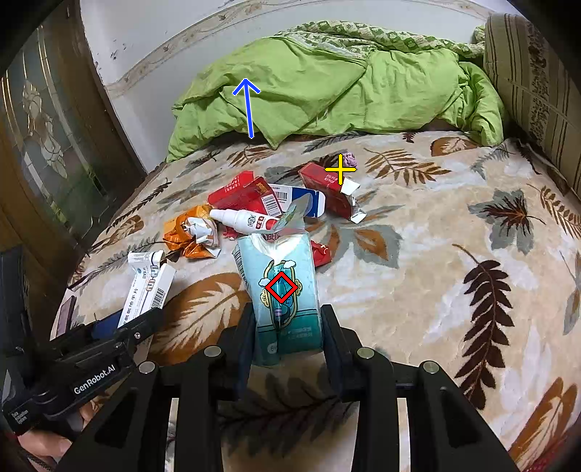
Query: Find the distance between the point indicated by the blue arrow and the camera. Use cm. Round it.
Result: Approx. 45cm
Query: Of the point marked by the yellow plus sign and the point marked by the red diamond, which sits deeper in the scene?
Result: The point marked by the yellow plus sign
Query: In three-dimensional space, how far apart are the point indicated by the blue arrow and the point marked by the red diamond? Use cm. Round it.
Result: Approx. 58cm
